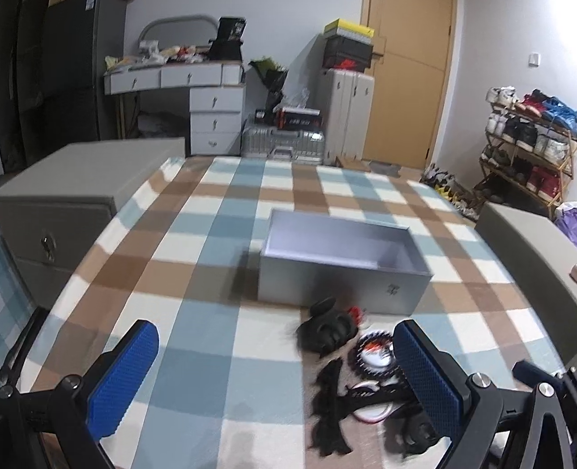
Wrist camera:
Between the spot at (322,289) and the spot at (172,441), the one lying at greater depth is the spot at (322,289).
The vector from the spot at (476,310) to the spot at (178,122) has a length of 79.7in.
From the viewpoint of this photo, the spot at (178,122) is 69.8in away.
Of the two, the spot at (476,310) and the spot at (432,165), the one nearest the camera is the spot at (476,310).
